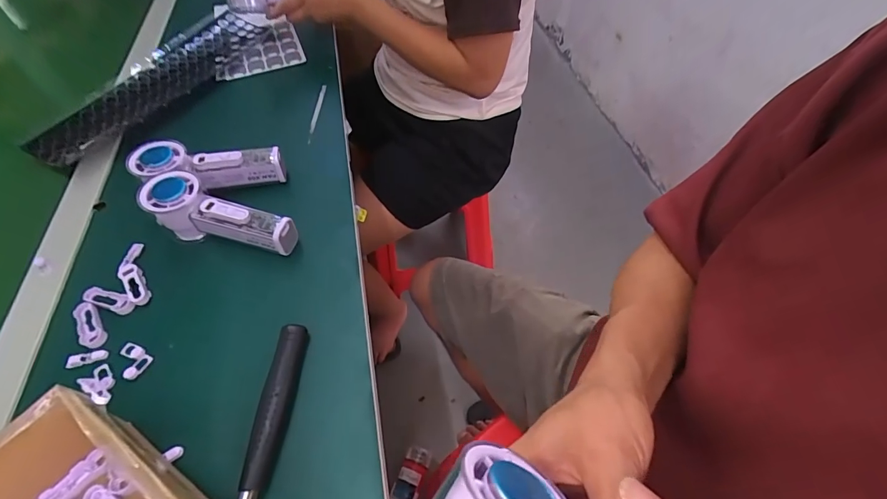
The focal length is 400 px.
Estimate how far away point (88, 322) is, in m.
0.382
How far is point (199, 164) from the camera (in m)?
0.447
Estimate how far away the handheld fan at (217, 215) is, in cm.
43.0
